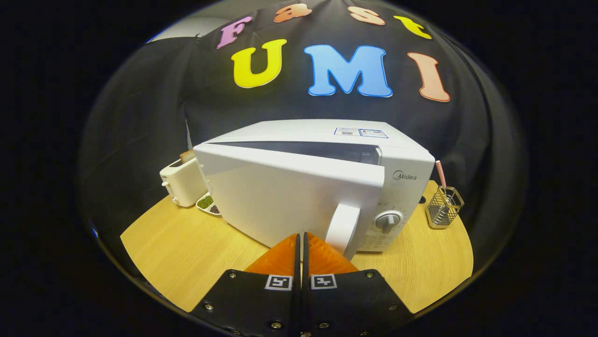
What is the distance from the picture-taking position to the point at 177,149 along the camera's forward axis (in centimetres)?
77.8

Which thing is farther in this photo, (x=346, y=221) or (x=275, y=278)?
(x=346, y=221)

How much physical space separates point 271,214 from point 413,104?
67.7 cm

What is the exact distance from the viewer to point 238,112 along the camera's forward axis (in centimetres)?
67.5

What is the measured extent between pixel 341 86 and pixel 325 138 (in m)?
0.479

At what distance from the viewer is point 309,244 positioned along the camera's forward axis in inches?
4.76

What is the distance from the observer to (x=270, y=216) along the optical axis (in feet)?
0.656

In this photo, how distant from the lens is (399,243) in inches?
10.67

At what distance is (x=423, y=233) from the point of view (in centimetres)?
27.4

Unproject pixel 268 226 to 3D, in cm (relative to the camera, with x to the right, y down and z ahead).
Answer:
(-5.4, 9.2, 22.2)

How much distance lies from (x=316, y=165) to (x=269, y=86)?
655 millimetres

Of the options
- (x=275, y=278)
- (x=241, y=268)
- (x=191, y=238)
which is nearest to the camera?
(x=275, y=278)

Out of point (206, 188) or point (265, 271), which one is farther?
point (206, 188)

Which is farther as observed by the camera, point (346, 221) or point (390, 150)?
point (390, 150)

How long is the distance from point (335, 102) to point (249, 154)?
524 millimetres

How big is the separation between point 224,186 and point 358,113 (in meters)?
0.561

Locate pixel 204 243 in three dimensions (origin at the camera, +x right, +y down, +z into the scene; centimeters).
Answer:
(-26.2, 21.1, 30.6)

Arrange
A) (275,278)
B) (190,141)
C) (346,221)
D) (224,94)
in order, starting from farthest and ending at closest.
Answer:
(190,141) → (224,94) → (346,221) → (275,278)

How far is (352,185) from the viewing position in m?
0.116

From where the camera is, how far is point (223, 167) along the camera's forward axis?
202 millimetres

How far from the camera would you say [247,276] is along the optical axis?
0.065 m

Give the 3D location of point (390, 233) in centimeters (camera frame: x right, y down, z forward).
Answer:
(14.3, 11.0, 20.4)

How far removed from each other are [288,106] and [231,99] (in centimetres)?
33.7
